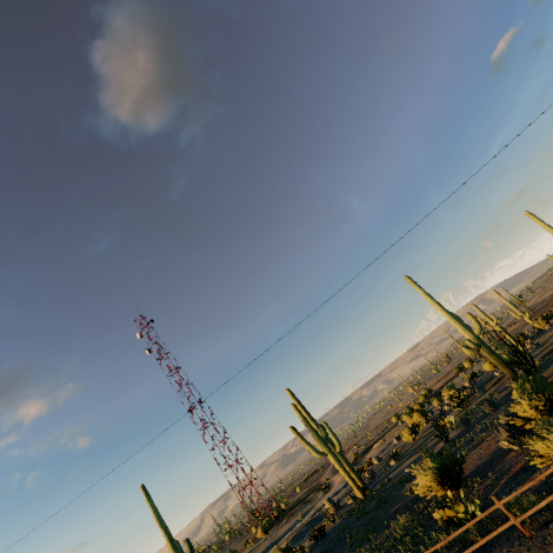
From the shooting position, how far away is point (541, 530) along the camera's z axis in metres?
8.84

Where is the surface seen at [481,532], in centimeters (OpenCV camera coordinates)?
(572, 729, 1079)

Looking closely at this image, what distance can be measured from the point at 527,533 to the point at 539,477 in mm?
1317

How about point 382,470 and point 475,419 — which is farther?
point 382,470

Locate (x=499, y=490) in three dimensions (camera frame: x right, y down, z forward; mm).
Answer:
(7344, 7207, 12892)

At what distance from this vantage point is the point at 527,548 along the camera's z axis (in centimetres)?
848

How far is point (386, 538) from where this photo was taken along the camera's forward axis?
16187 millimetres

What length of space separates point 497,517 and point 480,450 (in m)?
8.96

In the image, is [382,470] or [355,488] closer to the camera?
[355,488]

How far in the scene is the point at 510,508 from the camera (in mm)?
10113

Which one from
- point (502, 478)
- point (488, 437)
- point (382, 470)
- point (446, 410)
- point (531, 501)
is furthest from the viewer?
point (446, 410)

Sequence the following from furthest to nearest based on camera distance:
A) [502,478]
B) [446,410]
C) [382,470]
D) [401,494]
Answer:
[446,410] > [382,470] > [401,494] > [502,478]

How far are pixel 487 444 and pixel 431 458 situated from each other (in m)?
5.20

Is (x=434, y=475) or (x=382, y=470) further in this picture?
(x=382, y=470)

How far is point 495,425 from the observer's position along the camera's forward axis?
851 inches

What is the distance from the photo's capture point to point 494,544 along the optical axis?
9640 millimetres

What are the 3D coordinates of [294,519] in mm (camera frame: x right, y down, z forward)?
(2361, 35068, 52376)

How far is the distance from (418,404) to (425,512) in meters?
61.0

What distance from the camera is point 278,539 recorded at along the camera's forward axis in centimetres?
4448

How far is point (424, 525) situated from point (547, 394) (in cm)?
676

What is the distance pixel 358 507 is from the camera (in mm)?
25271

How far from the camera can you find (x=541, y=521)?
30.1 feet

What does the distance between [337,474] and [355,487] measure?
173 ft
